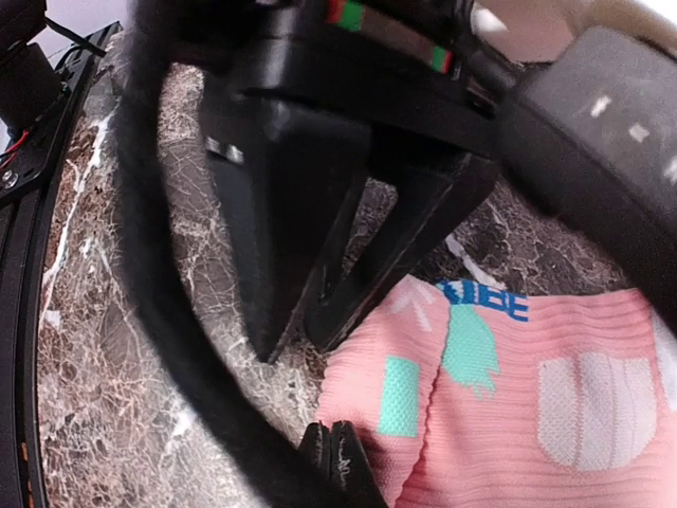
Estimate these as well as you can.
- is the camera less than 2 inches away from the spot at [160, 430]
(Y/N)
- N
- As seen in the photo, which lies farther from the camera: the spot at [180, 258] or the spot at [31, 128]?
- the spot at [31, 128]
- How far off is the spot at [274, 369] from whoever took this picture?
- 4.9 inches
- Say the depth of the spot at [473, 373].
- 4.2 inches
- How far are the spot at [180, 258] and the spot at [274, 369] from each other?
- 2.7 inches
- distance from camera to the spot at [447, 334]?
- 4.4 inches
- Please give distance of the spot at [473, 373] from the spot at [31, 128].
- 13.4 inches
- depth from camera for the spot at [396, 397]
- 3.7 inches
